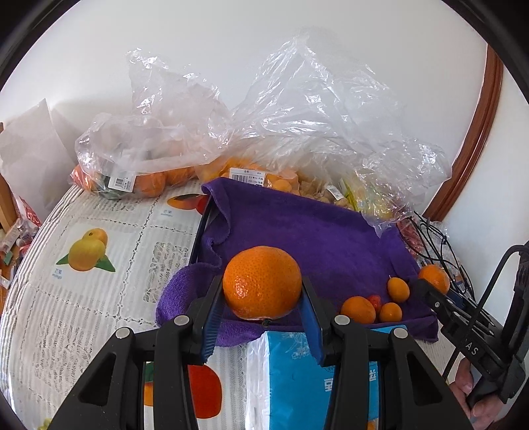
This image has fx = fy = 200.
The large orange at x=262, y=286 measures 3.9 centimetres across.
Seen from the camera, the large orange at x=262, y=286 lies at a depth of 8.8 centimetres.
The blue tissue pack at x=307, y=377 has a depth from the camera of 10.3 centimetres.
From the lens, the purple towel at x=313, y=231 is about 30.6 centimetres away.
